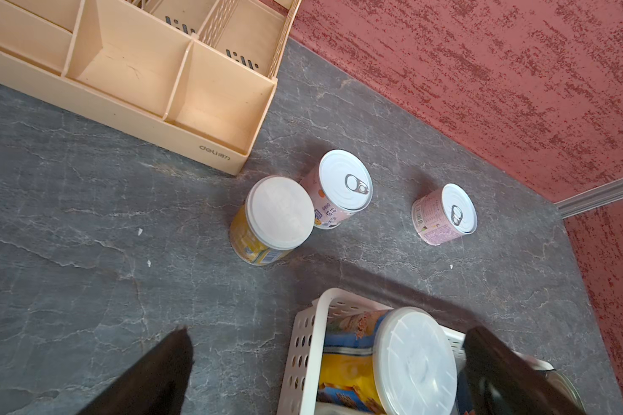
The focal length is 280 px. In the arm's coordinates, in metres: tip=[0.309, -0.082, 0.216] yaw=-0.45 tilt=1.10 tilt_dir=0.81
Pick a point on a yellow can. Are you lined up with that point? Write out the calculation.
Yellow can: at (271, 219)
Going straight down, the gripper lands at: (207, 356)
Error right in the picture ~ 0.021 m
Error up in the picture ~ 0.097 m
Picture right, in the arm's axes = (cos(yaw), sin(yaw)) = (cos(-0.45), sin(-0.45)) = (0.900, -0.435)
Picture up, in the arm's axes = (-sin(yaw), cos(yaw)) = (0.435, 0.900)
Move = error right * picture right + error up * picture up = 0.021 * (0.900, -0.435) + 0.097 * (0.435, 0.900) = (0.061, 0.078) m
Target = tip + move = (0.309, -0.082) + (0.061, 0.078) = (0.370, -0.004) m
Distance to move = sqrt(0.061**2 + 0.078**2) = 0.099 m
Lined up (within 0.02 m)? 0.099 >= 0.02, so no
